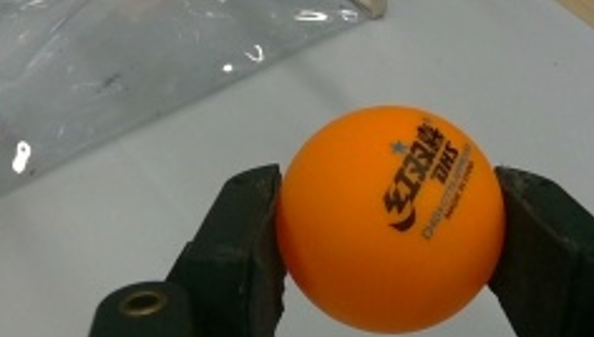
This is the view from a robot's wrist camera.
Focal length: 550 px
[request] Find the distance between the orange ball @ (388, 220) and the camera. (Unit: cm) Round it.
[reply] 8 cm.
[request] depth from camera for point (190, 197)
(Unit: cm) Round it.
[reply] 26 cm.
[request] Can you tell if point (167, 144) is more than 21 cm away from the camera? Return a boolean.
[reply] True
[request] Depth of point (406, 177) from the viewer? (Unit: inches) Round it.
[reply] 3 in.
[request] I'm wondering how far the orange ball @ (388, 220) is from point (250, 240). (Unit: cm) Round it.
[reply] 2 cm.
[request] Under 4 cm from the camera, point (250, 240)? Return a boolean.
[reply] False
